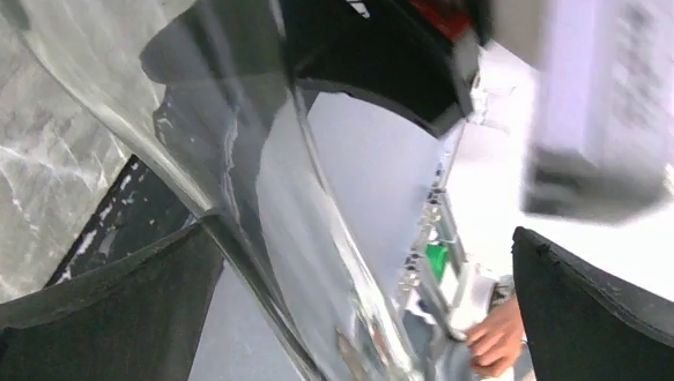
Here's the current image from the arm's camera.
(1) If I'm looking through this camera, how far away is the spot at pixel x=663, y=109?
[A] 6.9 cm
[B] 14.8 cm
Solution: A
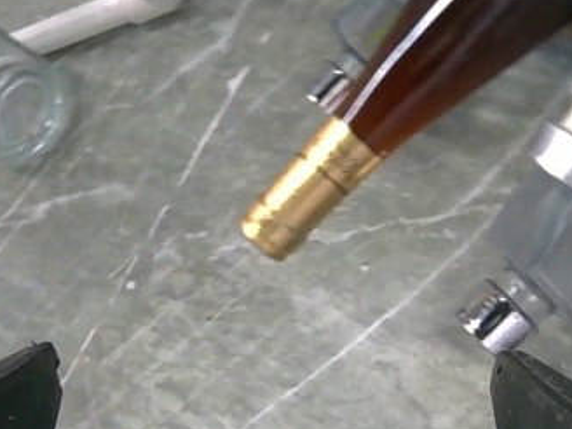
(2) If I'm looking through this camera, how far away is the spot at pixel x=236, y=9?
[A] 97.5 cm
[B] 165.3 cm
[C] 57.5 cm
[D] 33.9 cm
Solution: C
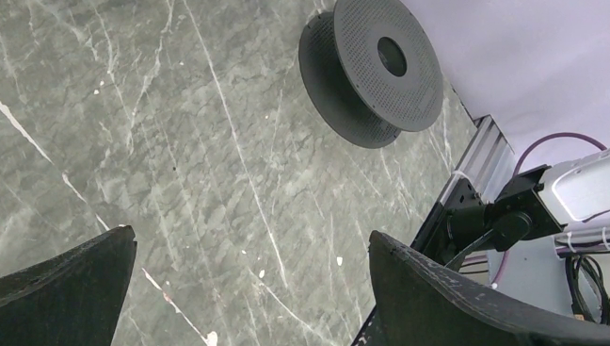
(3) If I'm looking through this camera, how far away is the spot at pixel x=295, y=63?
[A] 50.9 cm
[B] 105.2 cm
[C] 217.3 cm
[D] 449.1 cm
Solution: A
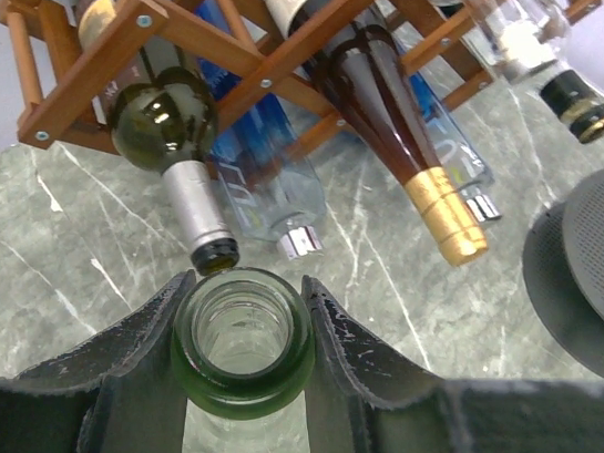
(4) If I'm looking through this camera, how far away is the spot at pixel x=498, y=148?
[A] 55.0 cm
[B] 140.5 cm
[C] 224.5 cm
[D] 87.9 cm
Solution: A
